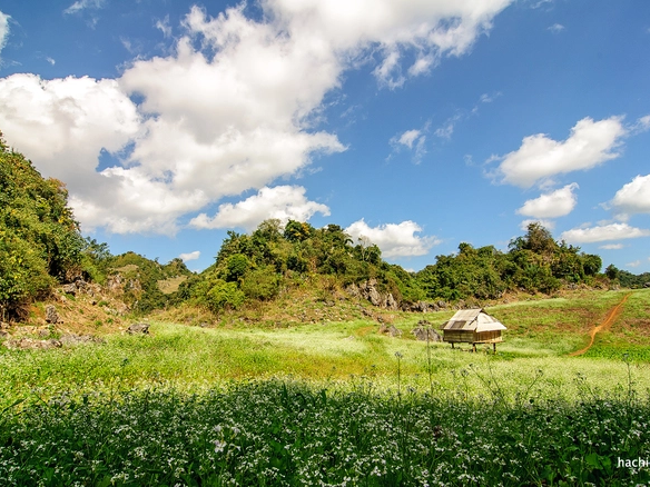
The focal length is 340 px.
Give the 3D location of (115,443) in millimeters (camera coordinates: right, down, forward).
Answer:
(-2680, 2551, 4285)

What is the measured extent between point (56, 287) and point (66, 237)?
570 centimetres

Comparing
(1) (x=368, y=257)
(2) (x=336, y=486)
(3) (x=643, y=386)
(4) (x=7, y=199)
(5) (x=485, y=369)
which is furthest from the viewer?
(1) (x=368, y=257)

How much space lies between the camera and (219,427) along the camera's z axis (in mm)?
3959

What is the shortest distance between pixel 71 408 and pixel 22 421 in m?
0.71

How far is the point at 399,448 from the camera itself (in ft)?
14.8

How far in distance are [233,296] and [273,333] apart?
12799 millimetres

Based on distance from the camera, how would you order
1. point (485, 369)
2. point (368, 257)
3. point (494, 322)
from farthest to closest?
point (368, 257) > point (494, 322) > point (485, 369)

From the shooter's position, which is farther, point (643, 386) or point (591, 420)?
point (643, 386)

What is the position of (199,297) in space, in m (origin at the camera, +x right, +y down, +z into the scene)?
(-20.19, 8.72, 54.46)

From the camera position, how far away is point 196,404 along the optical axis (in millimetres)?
6600

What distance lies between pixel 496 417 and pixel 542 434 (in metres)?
1.25

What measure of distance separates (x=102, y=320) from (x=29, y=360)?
17.3 metres

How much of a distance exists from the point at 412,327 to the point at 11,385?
43990 millimetres

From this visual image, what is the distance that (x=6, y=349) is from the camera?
47.0 ft

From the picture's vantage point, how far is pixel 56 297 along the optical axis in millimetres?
25934

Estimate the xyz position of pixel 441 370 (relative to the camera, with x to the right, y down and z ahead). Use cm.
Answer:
(640, 706, 1914)

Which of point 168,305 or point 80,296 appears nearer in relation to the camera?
point 80,296

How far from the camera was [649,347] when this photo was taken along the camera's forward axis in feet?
104

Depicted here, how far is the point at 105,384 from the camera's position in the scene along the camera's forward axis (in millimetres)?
9690

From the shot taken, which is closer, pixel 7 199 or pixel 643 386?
pixel 643 386

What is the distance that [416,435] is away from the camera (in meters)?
5.18

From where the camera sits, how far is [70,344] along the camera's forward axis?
1689 centimetres
